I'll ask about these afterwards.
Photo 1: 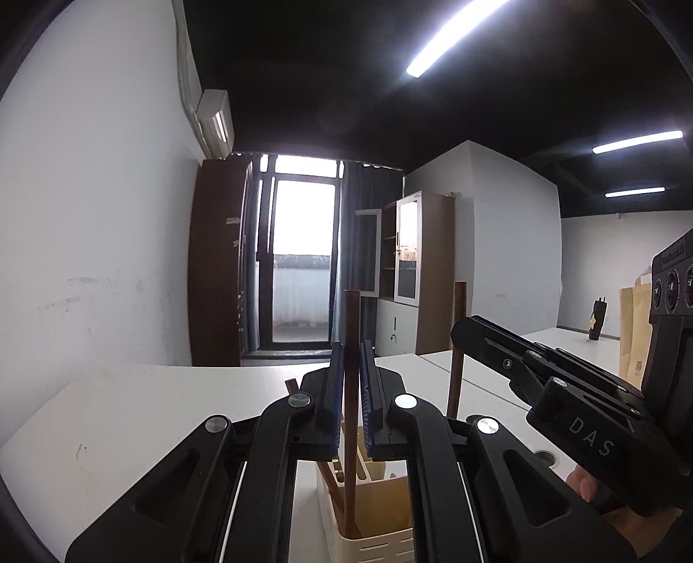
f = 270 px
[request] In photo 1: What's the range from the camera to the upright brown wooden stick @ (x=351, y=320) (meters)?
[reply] The range from the camera to the upright brown wooden stick @ (x=351, y=320) is 0.12 m.
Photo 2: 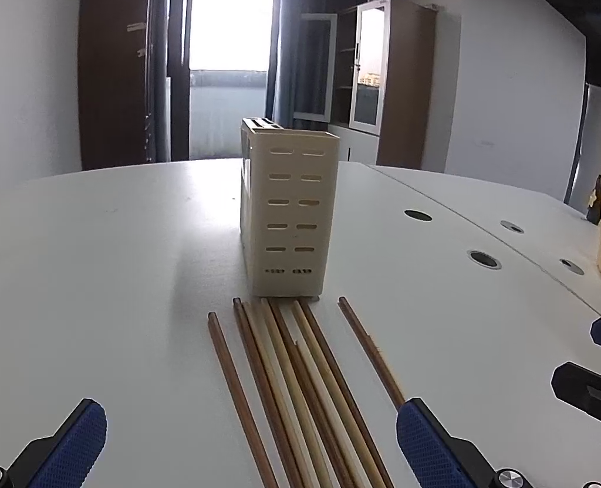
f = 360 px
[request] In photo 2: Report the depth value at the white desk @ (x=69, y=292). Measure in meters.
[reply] The camera is separated from the white desk @ (x=69, y=292) by 0.34 m.
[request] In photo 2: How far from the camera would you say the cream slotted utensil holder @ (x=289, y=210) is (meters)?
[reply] The cream slotted utensil holder @ (x=289, y=210) lies at roughly 0.34 m from the camera.
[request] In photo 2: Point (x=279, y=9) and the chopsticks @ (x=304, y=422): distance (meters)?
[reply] As the crow flies, point (x=279, y=9) to the chopsticks @ (x=304, y=422) is 3.41 m.
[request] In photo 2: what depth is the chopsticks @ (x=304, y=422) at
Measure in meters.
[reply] The estimated depth of the chopsticks @ (x=304, y=422) from the camera is 0.23 m.
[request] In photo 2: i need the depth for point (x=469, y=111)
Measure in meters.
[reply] Point (x=469, y=111) sits 2.22 m from the camera.
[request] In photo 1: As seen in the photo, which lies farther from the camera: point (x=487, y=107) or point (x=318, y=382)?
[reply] Checking point (x=487, y=107) against point (x=318, y=382), the farther from the camera turns out to be point (x=487, y=107).
